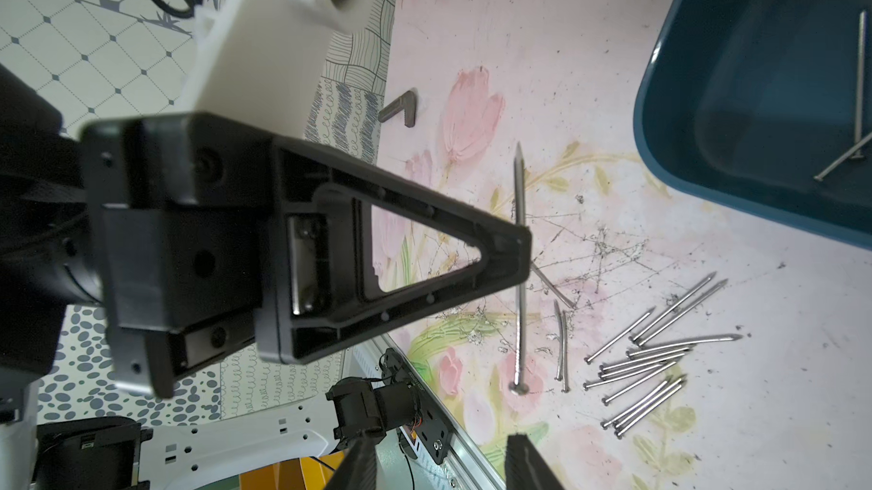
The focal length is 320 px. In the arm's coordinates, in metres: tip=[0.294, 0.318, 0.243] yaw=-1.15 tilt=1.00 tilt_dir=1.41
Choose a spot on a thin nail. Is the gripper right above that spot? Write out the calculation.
Thin nail: pixel (647, 314)
Going straight down, the gripper lands at: (690, 348)
Gap right in the image ≈ -0.027 m
Gap up in the image ≈ 0.021 m
Image right, in the arm's axes = (cos(yaw), sin(yaw)) = (cos(-1.15), sin(-1.15)) = (0.408, -0.913)
Image up, in the arm's axes = (-sin(yaw), cos(yaw)) = (0.913, 0.408)
Move = gap right · image right + gap up · image up = -0.027 · (0.408, -0.913) + 0.021 · (0.913, 0.408) = (0.008, 0.033) m
Goal = tip + move = (0.294, 0.318) + (0.008, 0.033) = (0.302, 0.351) m
Distance to move = √(0.008² + 0.033²) = 0.034 m
Lined up (within 0.02 m)? 0.034 ≥ 0.02, so no
